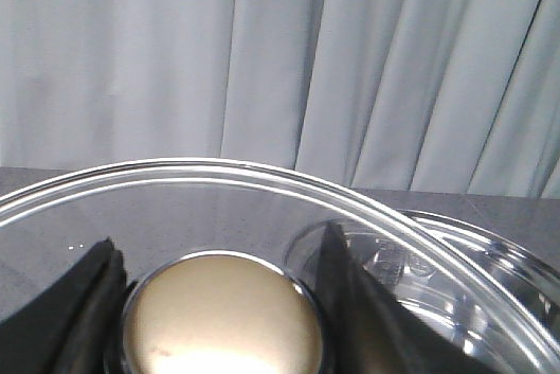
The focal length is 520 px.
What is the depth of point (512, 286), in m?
0.434
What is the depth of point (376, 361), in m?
0.085
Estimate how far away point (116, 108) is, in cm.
74.4
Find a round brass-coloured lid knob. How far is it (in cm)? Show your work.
Location: (223, 344)
Endpoints: (125, 356), (317, 322)
Size in the image = sqrt((317 - 125)^2 + (356 - 322)^2) = 195 px
True size: about 3.7 cm
Depth = focal length * true size / size in the image = 520 * 3.7 / 195 = 9.9 cm
